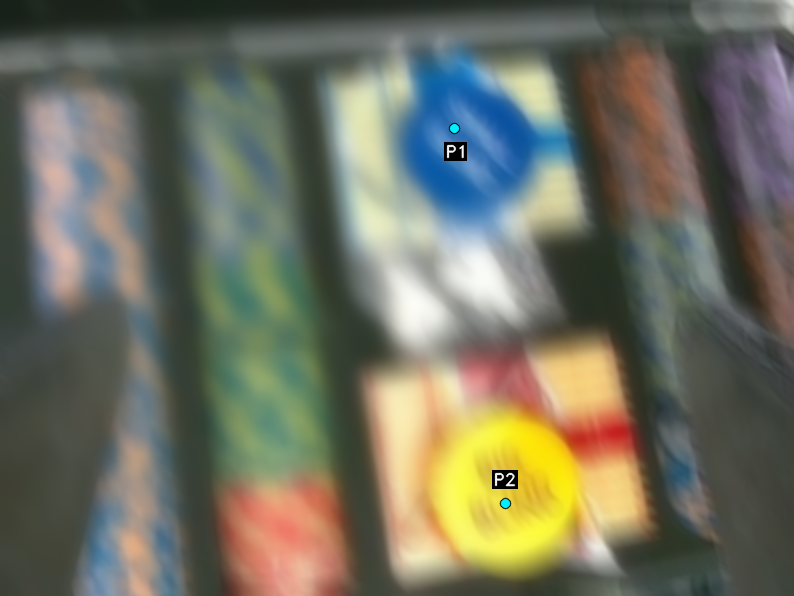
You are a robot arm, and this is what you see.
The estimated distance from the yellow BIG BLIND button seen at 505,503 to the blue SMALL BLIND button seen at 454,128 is 126 millimetres.
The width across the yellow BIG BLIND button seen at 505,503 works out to 50 millimetres.
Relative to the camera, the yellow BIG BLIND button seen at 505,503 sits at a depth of 302 millimetres.
